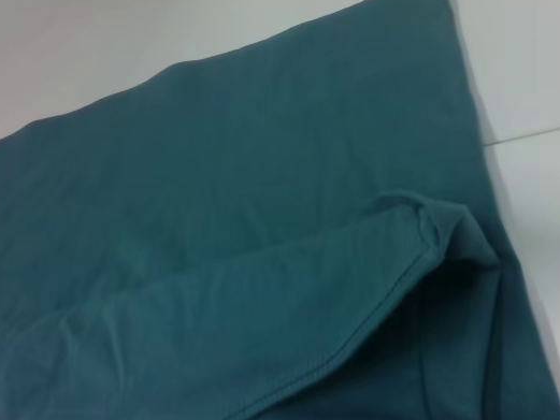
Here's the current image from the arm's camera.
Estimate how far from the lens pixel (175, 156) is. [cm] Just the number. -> 44.5
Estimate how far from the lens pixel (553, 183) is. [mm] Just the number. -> 295
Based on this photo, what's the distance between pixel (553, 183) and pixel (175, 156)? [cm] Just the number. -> 24.8
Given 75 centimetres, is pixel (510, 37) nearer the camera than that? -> yes
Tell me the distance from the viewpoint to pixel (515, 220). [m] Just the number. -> 0.290
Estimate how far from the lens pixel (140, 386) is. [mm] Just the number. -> 320
